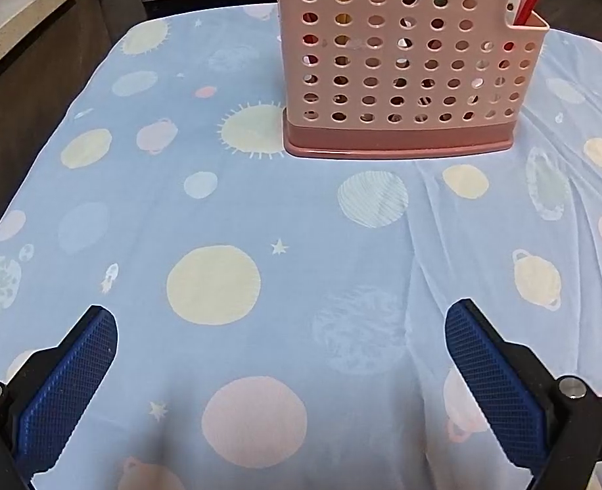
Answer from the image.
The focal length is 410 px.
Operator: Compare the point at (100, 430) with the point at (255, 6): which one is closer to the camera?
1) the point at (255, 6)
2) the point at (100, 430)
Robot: 2
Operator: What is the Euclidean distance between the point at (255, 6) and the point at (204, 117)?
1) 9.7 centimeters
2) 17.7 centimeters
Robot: 2
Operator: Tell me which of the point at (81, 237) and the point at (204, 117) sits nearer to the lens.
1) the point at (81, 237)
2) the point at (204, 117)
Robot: 1
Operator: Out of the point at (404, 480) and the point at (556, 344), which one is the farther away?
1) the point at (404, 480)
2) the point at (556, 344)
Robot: 2
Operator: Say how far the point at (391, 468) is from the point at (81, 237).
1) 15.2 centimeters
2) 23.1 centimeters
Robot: 2
